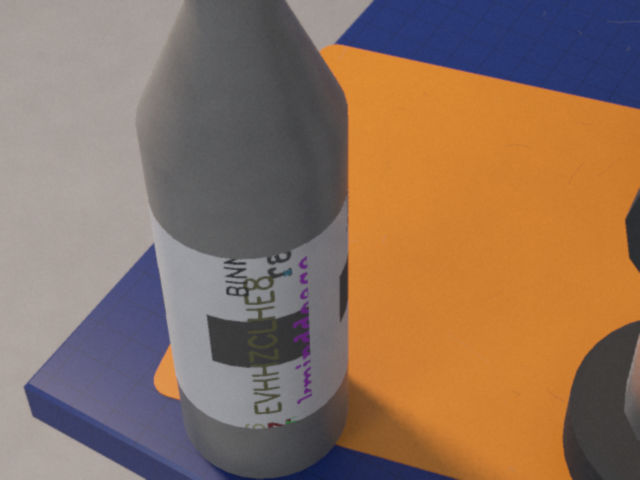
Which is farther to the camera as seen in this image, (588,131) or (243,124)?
(588,131)

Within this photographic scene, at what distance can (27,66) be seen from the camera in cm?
187.1

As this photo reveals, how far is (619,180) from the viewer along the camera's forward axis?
0.728 m

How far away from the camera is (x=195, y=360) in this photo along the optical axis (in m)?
0.562

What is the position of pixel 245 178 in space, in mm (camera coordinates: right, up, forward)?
(-25, 21, 471)

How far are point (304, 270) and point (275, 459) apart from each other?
0.122 meters

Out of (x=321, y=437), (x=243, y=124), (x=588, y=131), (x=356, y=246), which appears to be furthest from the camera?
(x=588, y=131)

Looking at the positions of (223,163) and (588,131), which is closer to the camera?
(223,163)

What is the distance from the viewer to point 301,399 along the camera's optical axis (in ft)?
1.889

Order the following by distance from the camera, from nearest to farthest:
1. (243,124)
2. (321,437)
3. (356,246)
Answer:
1. (243,124)
2. (321,437)
3. (356,246)

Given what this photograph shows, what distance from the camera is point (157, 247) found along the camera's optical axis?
530mm

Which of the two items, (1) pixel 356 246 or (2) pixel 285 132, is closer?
(2) pixel 285 132

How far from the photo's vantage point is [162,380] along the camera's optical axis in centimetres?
64.9

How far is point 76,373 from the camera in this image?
65.4cm

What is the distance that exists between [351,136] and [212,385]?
0.739 feet

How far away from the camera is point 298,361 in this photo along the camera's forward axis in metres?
0.555

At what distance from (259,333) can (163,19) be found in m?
1.450

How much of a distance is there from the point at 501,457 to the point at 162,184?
22.1cm

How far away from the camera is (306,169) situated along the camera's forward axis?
47.8 centimetres

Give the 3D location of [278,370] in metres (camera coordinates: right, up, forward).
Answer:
(-0.016, -0.052, 0.554)

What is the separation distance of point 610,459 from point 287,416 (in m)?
0.135

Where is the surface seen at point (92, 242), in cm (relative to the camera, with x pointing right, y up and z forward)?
(-27.1, -0.3, 166.6)

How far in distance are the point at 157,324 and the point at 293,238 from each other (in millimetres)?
191
